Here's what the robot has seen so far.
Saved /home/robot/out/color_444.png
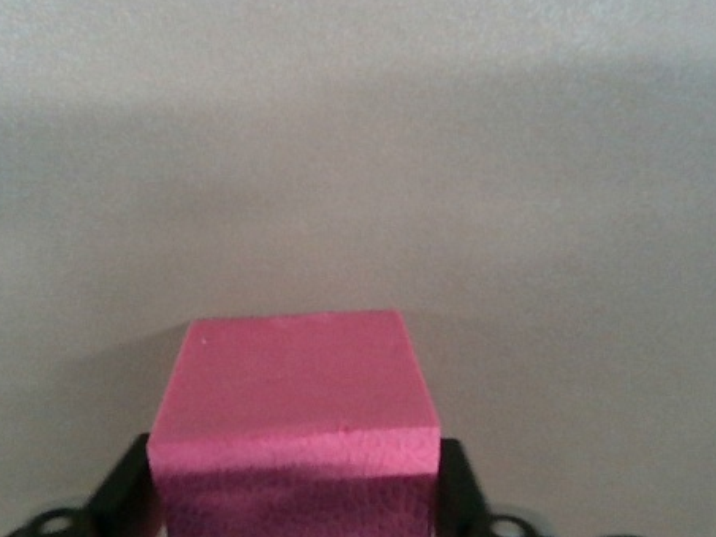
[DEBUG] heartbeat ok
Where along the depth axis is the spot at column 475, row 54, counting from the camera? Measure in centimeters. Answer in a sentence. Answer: It's about 15.5 cm away.
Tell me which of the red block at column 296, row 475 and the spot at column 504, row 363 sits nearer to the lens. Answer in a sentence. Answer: It's the red block at column 296, row 475.
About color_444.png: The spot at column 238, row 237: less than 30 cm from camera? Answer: yes
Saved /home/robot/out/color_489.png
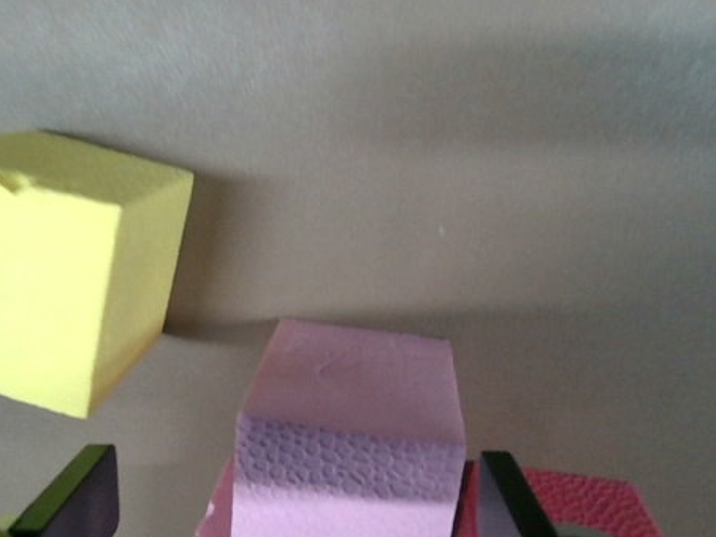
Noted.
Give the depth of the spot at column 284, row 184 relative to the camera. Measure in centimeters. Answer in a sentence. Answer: The spot at column 284, row 184 sits about 20.5 cm away.
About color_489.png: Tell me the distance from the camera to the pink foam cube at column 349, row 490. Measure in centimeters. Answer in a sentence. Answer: It's roughly 16.4 cm from the lens.
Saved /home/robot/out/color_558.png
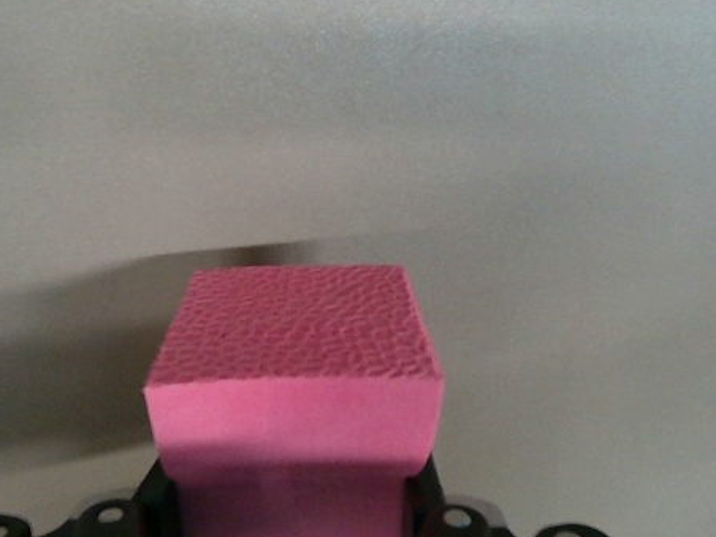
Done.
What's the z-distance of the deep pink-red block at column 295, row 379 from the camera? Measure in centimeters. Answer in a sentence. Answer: I'd estimate 11.8 cm.
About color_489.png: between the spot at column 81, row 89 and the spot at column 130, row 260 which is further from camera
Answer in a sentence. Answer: It would be the spot at column 81, row 89.
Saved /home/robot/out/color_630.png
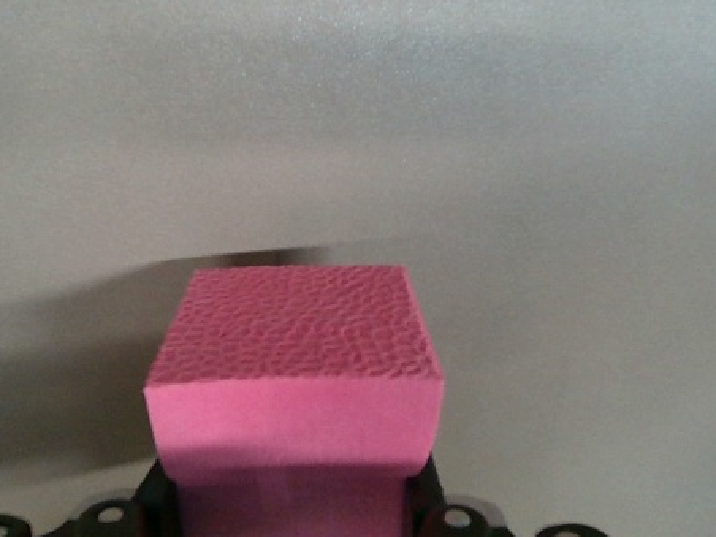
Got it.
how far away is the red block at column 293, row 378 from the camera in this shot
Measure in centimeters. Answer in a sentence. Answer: The camera is 11.9 cm from the red block at column 293, row 378.
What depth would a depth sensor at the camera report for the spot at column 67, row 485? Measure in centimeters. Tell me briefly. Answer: Roughly 19.3 cm.
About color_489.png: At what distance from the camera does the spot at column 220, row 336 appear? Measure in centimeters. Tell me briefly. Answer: About 22.4 cm.
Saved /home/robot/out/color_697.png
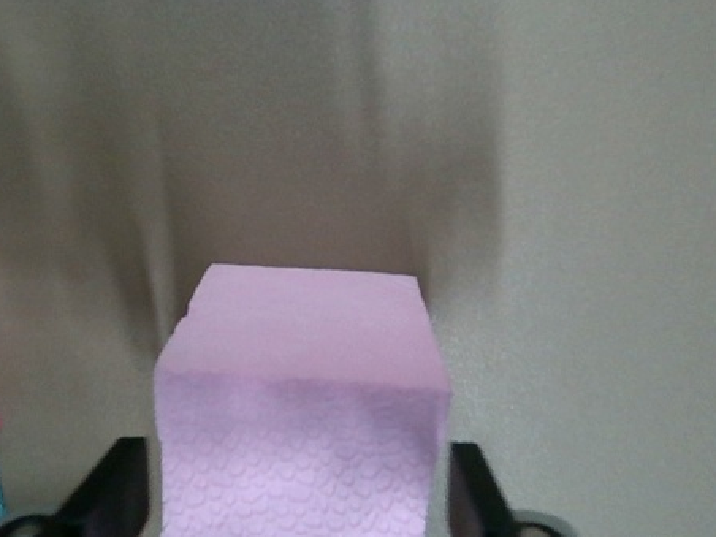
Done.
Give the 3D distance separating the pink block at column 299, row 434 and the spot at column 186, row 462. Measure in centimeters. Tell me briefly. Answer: roughly 2.4 cm
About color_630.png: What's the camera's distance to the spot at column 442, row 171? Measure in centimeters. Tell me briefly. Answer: Looks like 21.1 cm.
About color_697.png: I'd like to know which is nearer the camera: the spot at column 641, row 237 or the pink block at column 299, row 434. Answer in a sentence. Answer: The nearer one is the pink block at column 299, row 434.
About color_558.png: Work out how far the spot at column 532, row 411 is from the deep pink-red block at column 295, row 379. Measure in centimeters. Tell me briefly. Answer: About 19.1 cm, straight-line.
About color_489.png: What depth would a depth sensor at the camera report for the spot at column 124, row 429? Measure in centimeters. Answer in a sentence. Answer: I'd estimate 23.9 cm.
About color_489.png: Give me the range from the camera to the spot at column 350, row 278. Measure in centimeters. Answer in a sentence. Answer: It's about 21.4 cm away.
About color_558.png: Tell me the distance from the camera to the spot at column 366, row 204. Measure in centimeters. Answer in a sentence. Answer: The camera is 21.1 cm from the spot at column 366, row 204.
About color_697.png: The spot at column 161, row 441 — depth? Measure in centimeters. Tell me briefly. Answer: About 12.3 cm from the camera.
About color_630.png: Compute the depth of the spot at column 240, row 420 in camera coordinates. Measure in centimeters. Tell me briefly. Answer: Roughly 12.2 cm.
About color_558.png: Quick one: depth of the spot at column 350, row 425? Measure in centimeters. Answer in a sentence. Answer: It's 12.4 cm away.
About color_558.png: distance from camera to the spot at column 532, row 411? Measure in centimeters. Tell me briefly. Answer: 28.1 cm.
